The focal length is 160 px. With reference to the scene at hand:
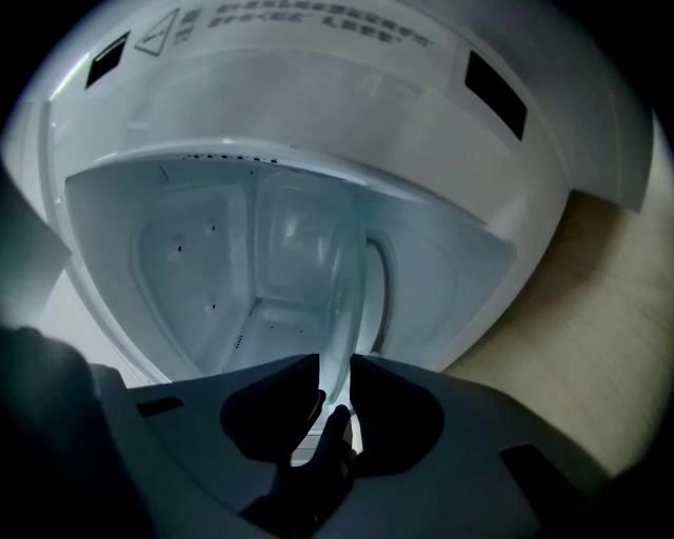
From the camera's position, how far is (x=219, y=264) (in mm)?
208

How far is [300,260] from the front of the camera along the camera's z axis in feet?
1.010

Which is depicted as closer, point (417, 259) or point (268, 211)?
point (417, 259)

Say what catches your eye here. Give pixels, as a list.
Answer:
- clear glass turntable plate [342, 305]

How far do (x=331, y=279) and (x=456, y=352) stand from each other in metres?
0.257

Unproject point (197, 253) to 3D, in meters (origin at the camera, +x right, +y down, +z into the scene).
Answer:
(-0.161, -0.027, 0.153)

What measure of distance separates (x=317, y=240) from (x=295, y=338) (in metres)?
0.200

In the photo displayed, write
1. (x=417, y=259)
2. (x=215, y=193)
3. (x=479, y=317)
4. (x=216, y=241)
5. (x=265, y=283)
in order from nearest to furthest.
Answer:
(x=479, y=317)
(x=417, y=259)
(x=215, y=193)
(x=216, y=241)
(x=265, y=283)

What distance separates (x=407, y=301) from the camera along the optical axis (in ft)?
0.381

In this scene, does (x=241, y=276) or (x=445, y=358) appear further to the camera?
(x=241, y=276)

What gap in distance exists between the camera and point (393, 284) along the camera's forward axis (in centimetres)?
13.6

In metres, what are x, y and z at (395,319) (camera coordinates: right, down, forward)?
(0.052, 0.037, 0.128)

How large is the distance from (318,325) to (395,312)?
0.242 metres

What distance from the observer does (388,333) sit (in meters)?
0.135

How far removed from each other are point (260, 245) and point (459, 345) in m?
0.318

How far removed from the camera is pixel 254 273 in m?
0.314

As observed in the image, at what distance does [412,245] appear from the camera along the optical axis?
115mm

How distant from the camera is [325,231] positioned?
27.4cm
